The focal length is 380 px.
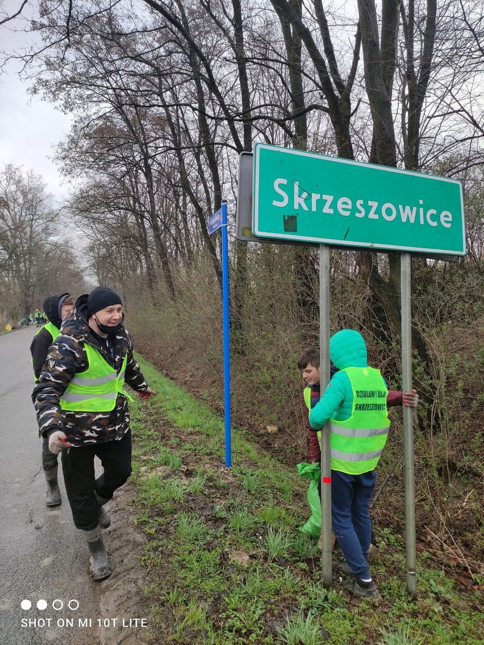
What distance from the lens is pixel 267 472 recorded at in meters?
4.32

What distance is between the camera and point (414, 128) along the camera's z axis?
21.0 ft

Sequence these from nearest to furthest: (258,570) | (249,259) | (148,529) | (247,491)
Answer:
1. (258,570)
2. (148,529)
3. (247,491)
4. (249,259)

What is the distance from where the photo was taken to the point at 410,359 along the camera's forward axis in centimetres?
250

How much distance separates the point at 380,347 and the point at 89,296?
11.5 feet

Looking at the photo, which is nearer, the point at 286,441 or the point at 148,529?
the point at 148,529

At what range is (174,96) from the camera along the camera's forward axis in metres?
9.64

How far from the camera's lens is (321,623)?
214cm

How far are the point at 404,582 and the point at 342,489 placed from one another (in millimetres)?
853

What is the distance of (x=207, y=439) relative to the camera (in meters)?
5.23

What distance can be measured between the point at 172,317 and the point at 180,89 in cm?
680

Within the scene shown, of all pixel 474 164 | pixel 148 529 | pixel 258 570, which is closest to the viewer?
pixel 258 570

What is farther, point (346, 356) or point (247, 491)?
point (247, 491)

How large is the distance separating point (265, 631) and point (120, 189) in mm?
16582

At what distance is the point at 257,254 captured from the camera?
718 cm

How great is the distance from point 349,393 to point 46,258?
4845cm

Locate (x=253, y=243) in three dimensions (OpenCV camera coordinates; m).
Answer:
(0.23, -1.53, 7.48)

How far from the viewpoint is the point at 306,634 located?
2.00 meters

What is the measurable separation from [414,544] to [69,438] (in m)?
2.27

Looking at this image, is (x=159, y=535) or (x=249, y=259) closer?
(x=159, y=535)

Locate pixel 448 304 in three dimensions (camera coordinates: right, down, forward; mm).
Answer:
(2426, -217, 4516)

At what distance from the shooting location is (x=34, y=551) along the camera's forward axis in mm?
2822

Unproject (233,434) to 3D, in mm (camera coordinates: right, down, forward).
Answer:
(-130, 1758, 6051)
